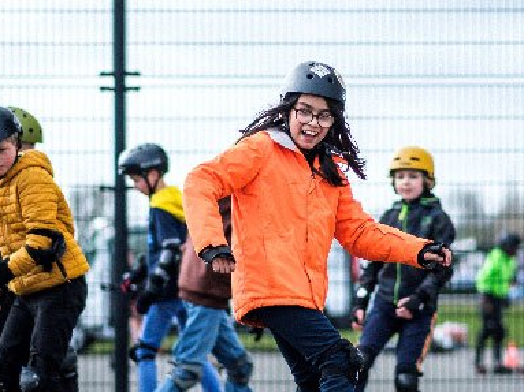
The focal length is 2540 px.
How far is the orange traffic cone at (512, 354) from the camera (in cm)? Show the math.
Edges: (513, 342), (512, 370)
True size: about 34.9 cm
Size in pixels = sqrt((513 - 512)^2 + (370 - 342)^2) = 28 px
Depth = focal length * true size / size in pixels = 2540 * 34.9 / 28 = 3165.9 cm
